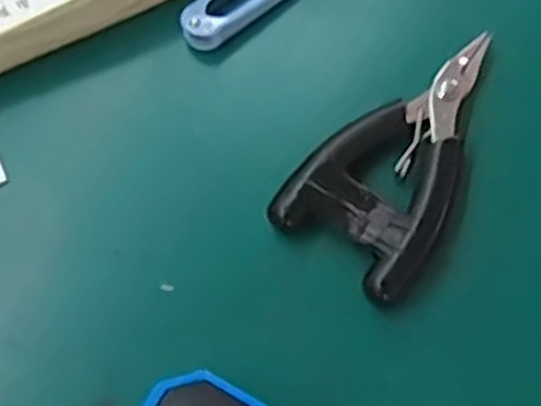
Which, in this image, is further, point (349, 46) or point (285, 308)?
point (349, 46)

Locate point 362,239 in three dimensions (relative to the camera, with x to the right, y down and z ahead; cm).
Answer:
(2.9, 1.1, 26.2)

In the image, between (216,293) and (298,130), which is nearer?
(216,293)

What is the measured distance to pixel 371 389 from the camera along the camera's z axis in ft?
0.820

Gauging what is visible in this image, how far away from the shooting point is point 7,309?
10.42 inches

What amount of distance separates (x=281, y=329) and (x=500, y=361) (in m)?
0.067

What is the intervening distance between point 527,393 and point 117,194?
5.64 inches

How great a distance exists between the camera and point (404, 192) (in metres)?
0.275

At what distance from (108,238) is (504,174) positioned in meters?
0.132

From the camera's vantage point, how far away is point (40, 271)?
27.0 centimetres

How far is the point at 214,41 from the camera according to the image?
0.300 meters

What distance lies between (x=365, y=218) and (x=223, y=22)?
93 mm

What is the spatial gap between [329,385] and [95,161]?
10.9cm

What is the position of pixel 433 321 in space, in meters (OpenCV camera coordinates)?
(0.050, 0.036, 0.263)

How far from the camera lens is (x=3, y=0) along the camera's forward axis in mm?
288

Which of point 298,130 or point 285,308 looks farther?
point 298,130

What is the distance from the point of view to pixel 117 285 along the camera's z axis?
0.267 m

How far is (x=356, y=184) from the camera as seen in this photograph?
0.268 metres

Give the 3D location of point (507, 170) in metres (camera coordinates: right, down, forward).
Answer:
(0.079, -0.011, 0.278)

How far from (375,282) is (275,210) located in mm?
39

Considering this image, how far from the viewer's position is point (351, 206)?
265 millimetres
